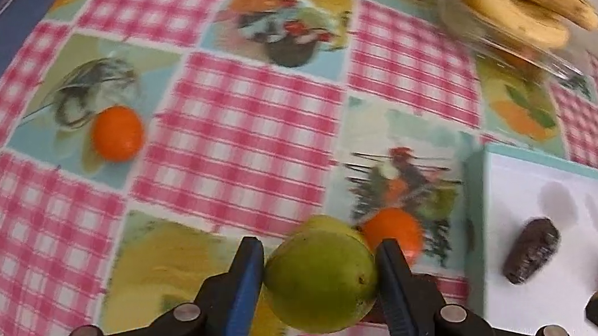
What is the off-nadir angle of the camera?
24 deg.
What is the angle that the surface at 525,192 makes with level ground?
1 deg.
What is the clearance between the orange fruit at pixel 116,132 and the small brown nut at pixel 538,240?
10.0 in.
